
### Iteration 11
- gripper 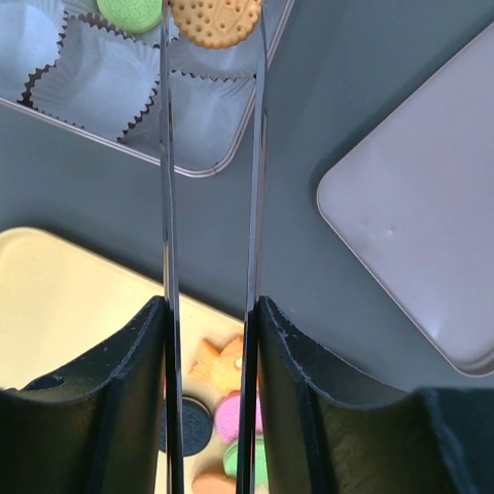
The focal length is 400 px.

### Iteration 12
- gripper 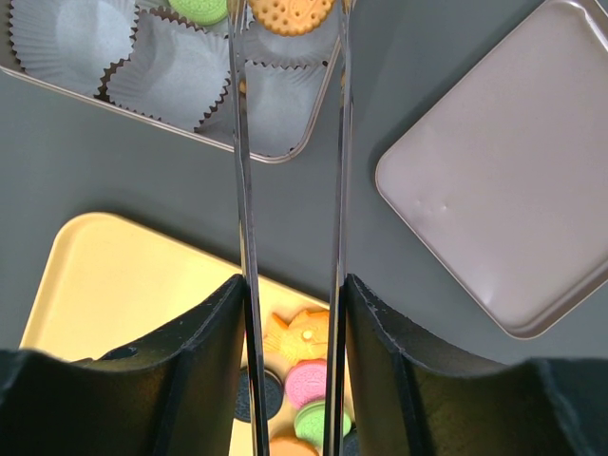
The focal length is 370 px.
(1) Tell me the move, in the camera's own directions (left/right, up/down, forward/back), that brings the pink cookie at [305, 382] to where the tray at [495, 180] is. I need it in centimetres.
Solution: 13.9 cm to the right / 15.5 cm up / 1.7 cm back
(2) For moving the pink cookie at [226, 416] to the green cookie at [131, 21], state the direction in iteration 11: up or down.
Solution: up
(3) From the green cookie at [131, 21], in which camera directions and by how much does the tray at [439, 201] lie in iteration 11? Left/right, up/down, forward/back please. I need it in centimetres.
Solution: 20.2 cm to the right / 10.6 cm down / 2.8 cm forward
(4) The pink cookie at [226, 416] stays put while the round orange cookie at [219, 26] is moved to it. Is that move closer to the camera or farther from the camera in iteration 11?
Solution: farther
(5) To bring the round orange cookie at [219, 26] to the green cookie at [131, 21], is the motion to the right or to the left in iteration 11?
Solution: left
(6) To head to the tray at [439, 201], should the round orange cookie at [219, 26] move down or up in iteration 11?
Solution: down
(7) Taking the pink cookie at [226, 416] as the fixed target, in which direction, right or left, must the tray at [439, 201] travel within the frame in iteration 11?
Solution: left
